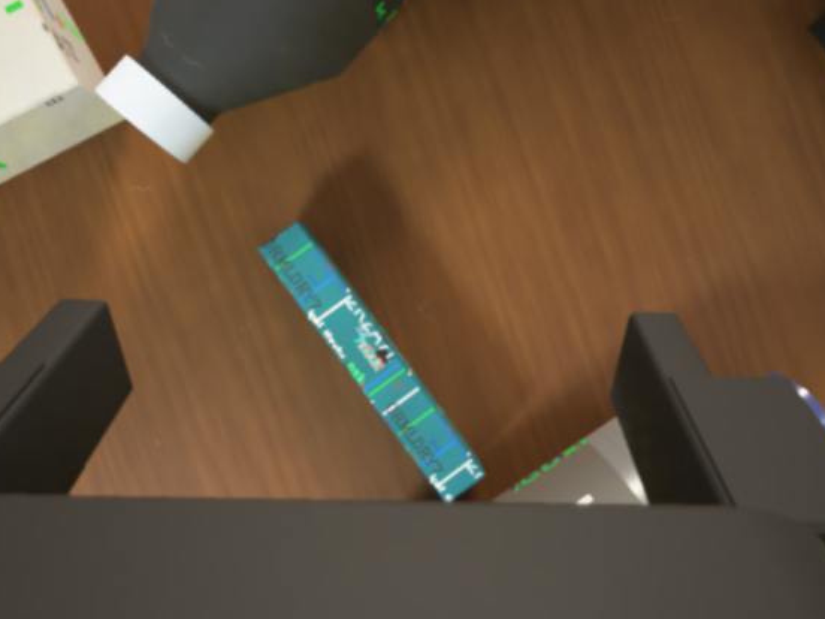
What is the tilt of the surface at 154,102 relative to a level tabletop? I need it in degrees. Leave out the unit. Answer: 19
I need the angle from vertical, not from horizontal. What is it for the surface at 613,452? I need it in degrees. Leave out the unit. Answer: 21
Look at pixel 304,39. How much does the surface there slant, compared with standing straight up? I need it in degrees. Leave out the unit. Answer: 29
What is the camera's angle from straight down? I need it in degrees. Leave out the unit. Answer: 2
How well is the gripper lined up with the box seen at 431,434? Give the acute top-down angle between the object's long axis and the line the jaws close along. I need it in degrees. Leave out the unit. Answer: 52
